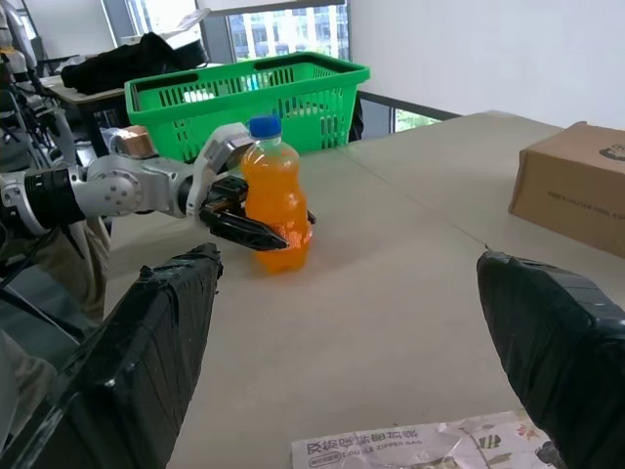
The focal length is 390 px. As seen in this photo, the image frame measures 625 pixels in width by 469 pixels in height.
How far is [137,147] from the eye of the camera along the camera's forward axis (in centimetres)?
40.6

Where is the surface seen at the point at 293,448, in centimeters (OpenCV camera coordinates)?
(-0.9, 13.3, 23.6)

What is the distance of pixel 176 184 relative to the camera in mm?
385

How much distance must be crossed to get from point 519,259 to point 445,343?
9.03 inches

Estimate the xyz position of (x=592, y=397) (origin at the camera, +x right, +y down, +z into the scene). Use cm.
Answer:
(4.6, 2.7, 6.2)

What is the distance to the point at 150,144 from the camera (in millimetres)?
430

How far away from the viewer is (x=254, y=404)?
267mm

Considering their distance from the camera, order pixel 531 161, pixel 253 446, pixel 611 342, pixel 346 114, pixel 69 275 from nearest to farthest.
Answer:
1. pixel 611 342
2. pixel 253 446
3. pixel 531 161
4. pixel 346 114
5. pixel 69 275

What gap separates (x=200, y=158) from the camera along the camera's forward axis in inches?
14.55

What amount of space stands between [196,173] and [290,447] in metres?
0.249

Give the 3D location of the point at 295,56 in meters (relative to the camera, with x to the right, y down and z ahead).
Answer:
(-0.025, -0.375, 0.808)

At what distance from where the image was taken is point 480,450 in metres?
0.219

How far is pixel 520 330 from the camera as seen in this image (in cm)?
8.0

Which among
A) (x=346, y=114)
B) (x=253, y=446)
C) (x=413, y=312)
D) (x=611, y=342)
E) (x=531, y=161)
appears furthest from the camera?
(x=346, y=114)

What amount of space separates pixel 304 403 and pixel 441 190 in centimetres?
35.9

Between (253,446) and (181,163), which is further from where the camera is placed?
(181,163)

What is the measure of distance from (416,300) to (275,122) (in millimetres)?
201

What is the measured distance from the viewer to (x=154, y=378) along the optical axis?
6.3 cm

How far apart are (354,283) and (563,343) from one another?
30.2 cm

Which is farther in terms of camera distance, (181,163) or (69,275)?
(69,275)

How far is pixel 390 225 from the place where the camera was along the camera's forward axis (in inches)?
17.80

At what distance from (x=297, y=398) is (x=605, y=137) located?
440mm

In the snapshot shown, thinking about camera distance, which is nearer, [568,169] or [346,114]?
[568,169]
